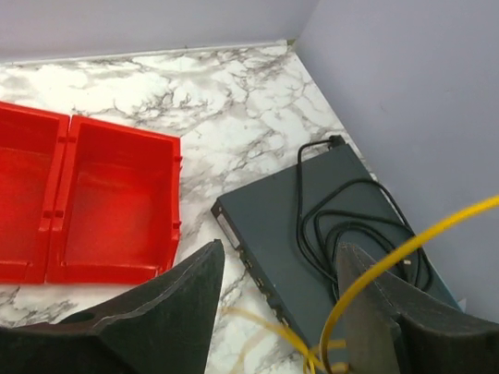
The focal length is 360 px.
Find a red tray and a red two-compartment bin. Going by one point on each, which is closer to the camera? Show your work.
Red tray: at (33, 134), depth: about 40.7 cm
Red two-compartment bin: at (97, 180), depth: about 45.9 cm
Compare the depths: 40.7 < 45.9
Closer: red tray
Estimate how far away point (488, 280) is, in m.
0.69
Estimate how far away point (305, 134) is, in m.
0.69
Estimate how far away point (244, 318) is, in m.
0.48
